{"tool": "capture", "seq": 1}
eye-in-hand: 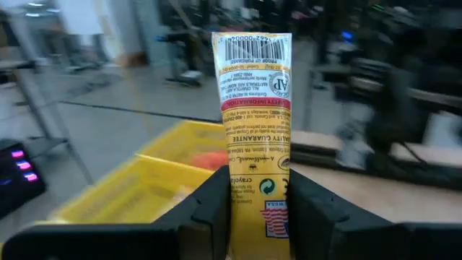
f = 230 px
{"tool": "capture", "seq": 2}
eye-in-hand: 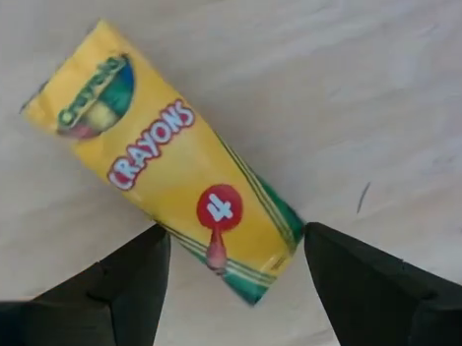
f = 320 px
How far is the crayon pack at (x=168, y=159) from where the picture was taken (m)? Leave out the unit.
0.1
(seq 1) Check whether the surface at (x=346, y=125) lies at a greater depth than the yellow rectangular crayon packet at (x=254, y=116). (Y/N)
Y
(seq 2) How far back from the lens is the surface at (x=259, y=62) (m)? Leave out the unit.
0.1
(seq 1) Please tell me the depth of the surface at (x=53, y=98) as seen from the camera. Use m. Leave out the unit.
4.2
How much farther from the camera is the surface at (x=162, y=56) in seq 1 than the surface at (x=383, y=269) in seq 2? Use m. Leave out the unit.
5.3
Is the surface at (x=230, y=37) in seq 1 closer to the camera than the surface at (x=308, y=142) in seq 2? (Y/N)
Y
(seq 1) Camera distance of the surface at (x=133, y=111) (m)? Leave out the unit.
3.5
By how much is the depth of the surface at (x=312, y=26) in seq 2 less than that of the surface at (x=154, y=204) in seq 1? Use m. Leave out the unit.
0.2
